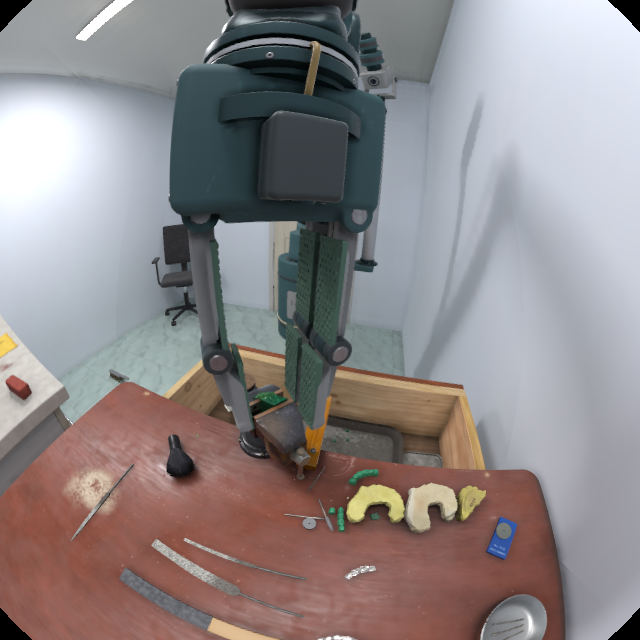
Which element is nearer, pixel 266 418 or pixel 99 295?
pixel 266 418

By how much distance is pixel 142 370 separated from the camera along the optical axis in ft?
5.516

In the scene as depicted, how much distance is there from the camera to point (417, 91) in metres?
1.568

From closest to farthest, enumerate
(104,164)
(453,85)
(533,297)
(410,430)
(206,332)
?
(206,332), (533,297), (410,430), (453,85), (104,164)

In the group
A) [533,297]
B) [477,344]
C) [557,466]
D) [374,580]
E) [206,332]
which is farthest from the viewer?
[477,344]

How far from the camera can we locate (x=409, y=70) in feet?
4.436

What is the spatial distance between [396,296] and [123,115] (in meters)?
3.241

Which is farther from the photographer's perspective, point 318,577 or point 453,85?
point 453,85

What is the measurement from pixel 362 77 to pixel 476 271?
826 millimetres

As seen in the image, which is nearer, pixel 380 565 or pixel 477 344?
pixel 380 565

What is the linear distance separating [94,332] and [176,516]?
243.9 cm

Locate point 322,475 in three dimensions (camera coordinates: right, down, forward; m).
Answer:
(0.003, 0.204, 0.298)

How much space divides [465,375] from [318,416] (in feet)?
2.303

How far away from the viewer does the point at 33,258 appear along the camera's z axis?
1.023 metres

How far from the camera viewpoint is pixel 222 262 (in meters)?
2.758

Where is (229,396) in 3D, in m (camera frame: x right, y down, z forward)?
(-0.064, 0.054, 0.171)

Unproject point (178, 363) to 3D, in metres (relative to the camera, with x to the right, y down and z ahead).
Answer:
(-1.121, 0.345, 1.827)

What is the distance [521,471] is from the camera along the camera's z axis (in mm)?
270

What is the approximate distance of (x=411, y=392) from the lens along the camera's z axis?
0.513m

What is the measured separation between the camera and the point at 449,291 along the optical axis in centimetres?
104.2

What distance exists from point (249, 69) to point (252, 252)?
106.64 inches

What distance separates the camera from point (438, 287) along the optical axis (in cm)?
125.8

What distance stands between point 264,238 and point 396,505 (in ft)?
8.531
